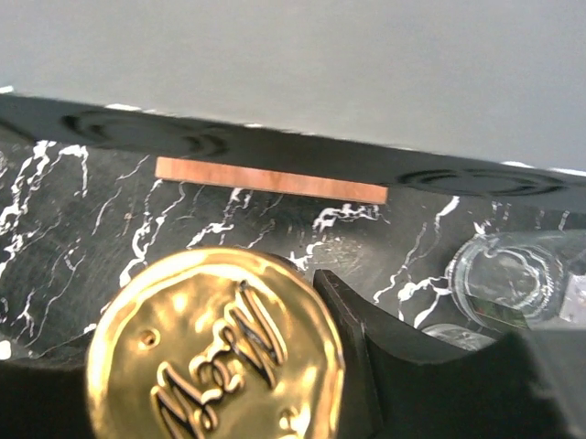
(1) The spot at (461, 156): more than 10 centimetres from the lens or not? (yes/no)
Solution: No
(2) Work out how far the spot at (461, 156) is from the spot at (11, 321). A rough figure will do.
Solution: 44 centimetres
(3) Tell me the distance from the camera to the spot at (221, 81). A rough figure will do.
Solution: 7 centimetres
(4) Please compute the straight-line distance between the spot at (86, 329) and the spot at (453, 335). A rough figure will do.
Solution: 36 centimetres
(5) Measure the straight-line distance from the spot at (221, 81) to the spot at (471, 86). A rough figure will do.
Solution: 5 centimetres
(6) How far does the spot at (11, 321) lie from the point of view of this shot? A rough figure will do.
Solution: 37 centimetres
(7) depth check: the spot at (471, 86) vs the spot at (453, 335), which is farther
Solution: The spot at (453, 335)
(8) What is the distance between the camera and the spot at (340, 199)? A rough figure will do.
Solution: 40 centimetres
